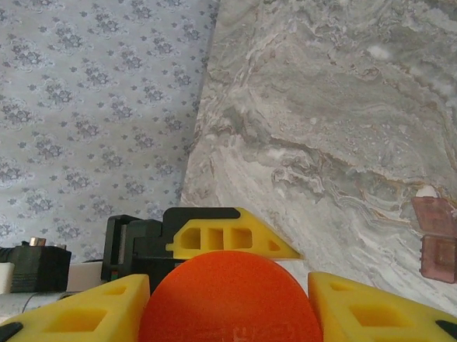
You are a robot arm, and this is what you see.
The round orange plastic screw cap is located 1.5 cm from the end effector's fingertips.
